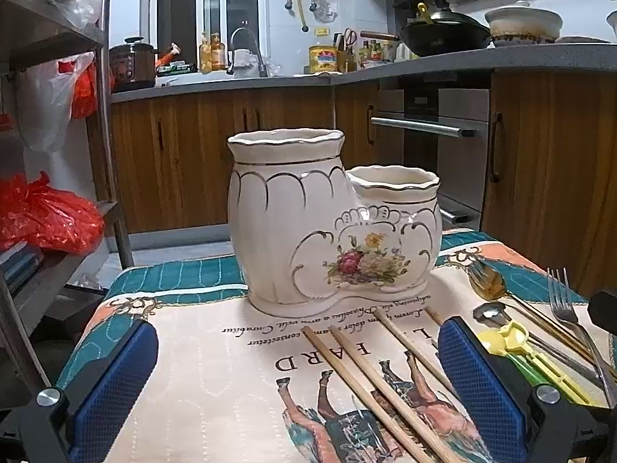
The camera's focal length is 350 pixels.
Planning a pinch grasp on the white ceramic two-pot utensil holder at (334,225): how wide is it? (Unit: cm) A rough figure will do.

16 centimeters.

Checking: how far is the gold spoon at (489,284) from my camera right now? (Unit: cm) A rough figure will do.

27 centimeters.

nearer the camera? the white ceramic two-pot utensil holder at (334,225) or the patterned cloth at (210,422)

The patterned cloth.

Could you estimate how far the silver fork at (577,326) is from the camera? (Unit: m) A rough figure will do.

0.20 meters.

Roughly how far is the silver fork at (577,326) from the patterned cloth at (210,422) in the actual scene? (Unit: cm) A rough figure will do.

27 centimeters.

